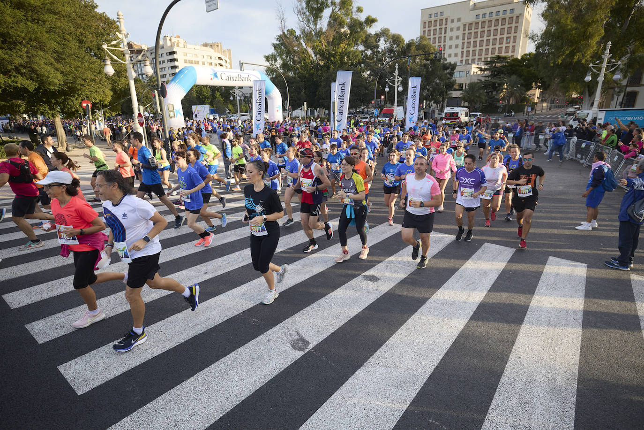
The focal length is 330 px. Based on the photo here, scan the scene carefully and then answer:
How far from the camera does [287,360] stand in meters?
3.70

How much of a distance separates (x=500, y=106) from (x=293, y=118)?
119ft

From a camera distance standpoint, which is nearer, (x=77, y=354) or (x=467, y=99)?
(x=77, y=354)

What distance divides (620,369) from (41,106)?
25886 mm

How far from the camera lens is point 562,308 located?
4.75m

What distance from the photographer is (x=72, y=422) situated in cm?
294

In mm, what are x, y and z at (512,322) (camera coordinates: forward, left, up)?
(4422, -2510, -1414)

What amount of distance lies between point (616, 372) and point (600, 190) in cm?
540

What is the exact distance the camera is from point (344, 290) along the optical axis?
17.2 feet

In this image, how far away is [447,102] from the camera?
51.4 meters

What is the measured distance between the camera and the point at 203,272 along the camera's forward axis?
5.87 meters

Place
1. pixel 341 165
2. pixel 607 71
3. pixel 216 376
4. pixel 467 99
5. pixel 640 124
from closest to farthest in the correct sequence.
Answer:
pixel 216 376 → pixel 341 165 → pixel 640 124 → pixel 607 71 → pixel 467 99

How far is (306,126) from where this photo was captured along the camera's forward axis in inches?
1164

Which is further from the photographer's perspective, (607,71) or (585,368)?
(607,71)

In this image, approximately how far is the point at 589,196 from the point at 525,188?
2173 millimetres

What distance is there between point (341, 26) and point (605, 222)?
51.8 metres

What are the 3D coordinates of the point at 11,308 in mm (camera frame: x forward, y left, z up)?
(4742, 4404, -1318)

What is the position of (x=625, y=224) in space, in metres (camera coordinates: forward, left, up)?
(5.77, -5.23, -0.17)

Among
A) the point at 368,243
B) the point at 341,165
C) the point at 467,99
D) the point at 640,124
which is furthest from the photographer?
the point at 467,99

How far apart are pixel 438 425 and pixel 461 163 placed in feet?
33.8

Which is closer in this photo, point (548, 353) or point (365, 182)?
point (548, 353)

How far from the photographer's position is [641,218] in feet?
18.0

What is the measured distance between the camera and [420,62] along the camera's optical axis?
60250 mm
